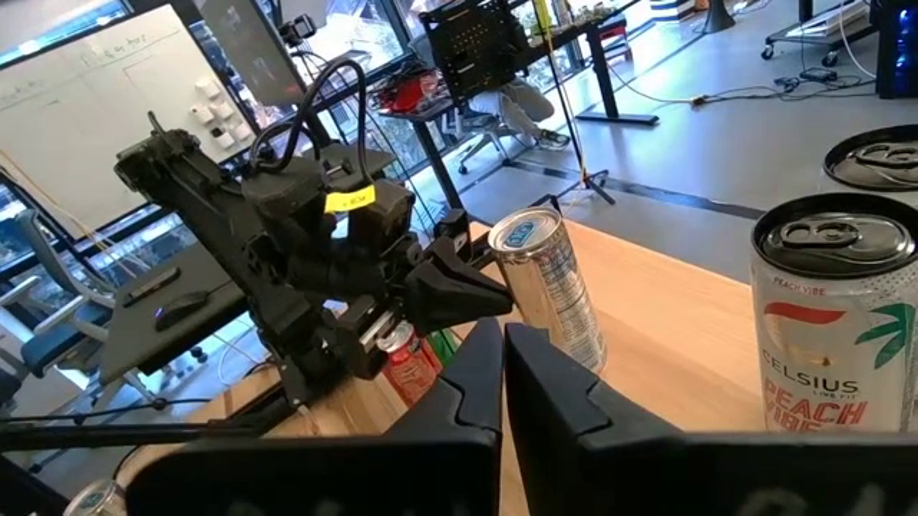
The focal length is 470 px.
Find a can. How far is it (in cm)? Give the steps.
Pixel: (527, 238)
Endpoints: (518, 305), (583, 281)
Span in pixels = √((583 - 518)² + (305 - 281)²) = 69 px
Actual span ≈ 4.8 cm
Distance from the camera = focal length · actual span / span in pixels = 470 · 4.8 / 69 = 32.7 cm
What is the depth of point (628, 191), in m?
2.464
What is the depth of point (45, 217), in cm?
255.4
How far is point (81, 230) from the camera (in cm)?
265.0
